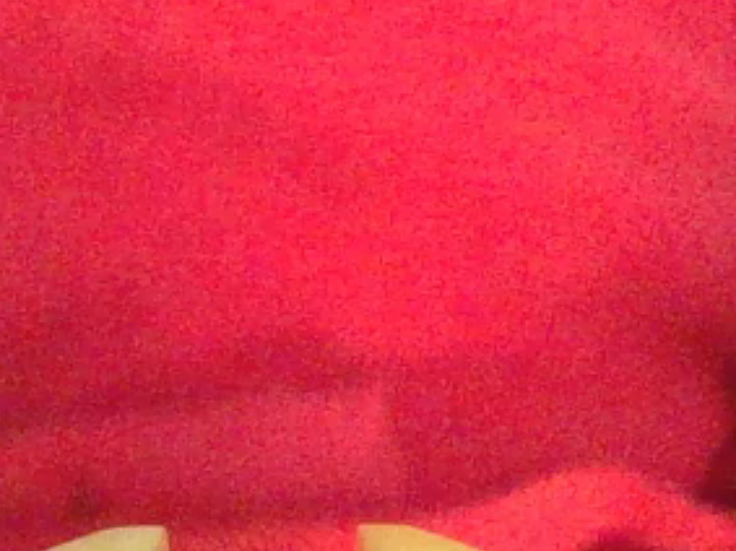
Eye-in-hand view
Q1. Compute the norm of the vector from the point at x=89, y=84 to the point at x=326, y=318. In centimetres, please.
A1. 4.1 cm

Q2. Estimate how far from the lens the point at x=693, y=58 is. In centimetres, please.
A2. 16.5 cm

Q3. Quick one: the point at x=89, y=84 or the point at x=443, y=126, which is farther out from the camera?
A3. the point at x=443, y=126

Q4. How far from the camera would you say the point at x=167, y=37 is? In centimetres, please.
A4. 12.4 cm

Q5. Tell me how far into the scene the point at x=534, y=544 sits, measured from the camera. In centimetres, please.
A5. 12.5 cm

